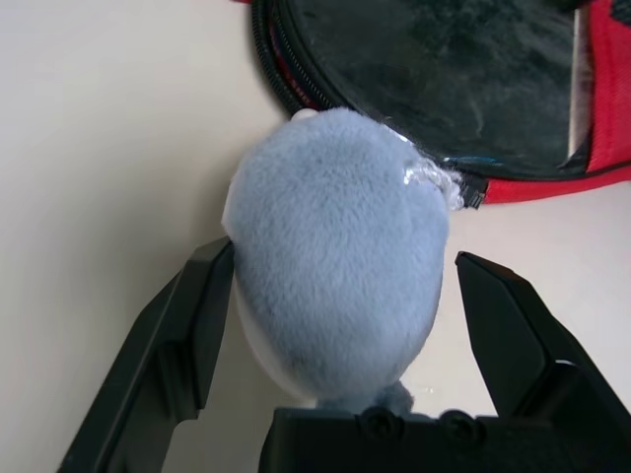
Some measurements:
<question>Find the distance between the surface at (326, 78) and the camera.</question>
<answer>0.168 metres.</answer>
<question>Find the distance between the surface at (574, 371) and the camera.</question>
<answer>0.076 metres.</answer>
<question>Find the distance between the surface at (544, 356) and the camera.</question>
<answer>0.079 metres.</answer>
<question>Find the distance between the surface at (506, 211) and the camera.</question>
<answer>0.177 metres.</answer>
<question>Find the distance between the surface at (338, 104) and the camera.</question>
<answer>0.166 metres.</answer>
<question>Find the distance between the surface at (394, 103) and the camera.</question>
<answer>0.174 metres.</answer>
